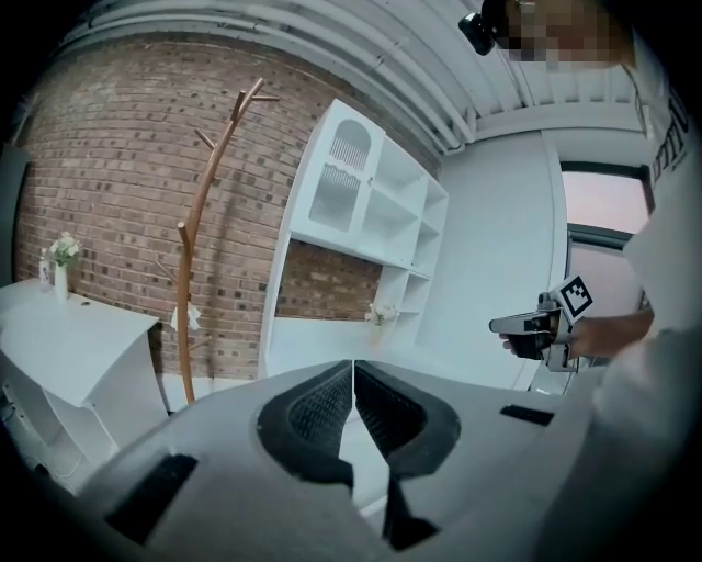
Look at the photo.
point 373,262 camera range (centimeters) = 120.6
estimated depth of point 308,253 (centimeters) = 93.6
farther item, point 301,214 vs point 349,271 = point 349,271
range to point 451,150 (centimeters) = 124.0
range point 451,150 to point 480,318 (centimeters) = 157.3
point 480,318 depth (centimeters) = 112.1
